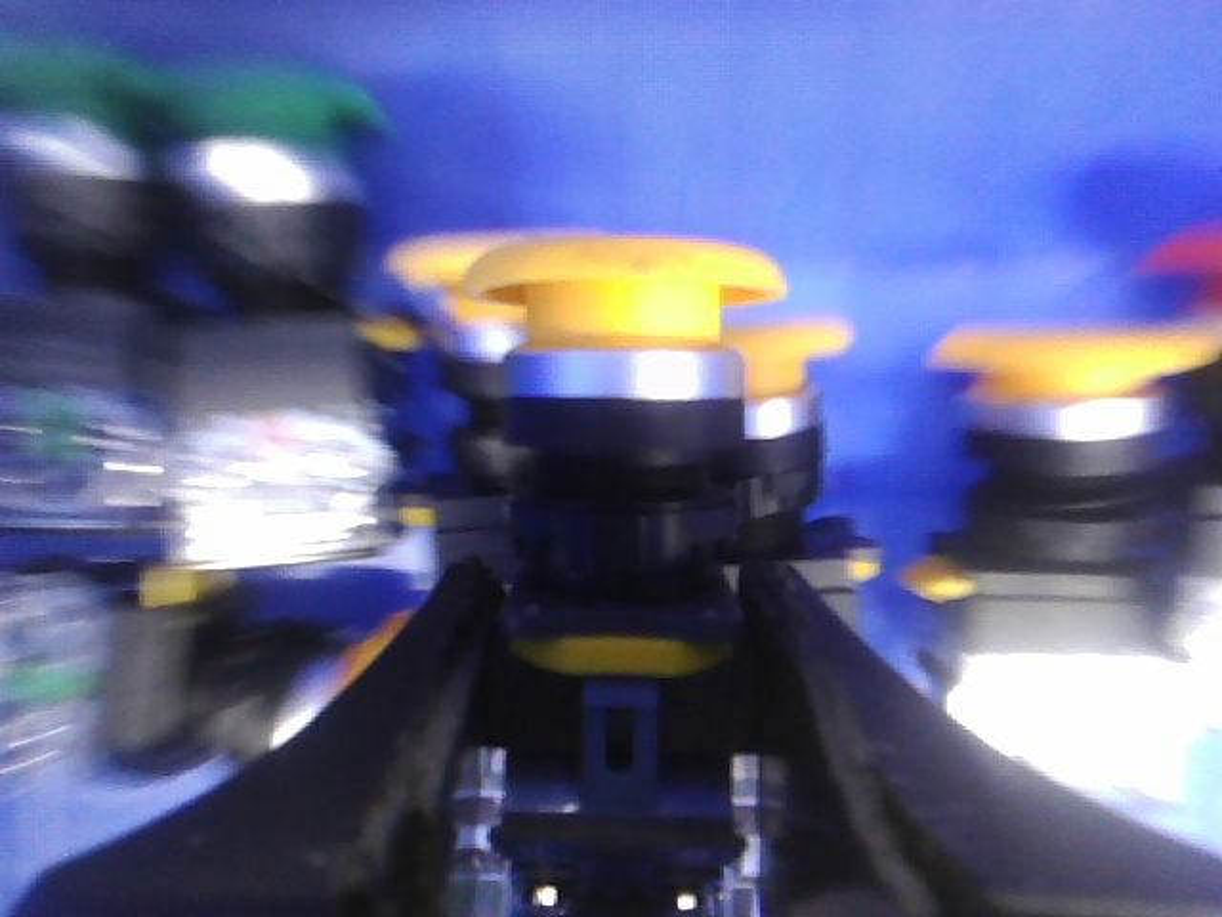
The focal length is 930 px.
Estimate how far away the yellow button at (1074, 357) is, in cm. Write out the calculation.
True size ~ 1.2 cm
Edge pixels: (1074, 329), (1075, 398)
Size in the image = sqrt((1075 - 1074)**2 + (398 - 329)**2) = 69 px
Depth = focal length * true size / size in the image = 930 * 1.2 / 69 = 16.2 cm
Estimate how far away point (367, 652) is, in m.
0.170
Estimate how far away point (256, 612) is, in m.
0.174
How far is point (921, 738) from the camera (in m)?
0.079
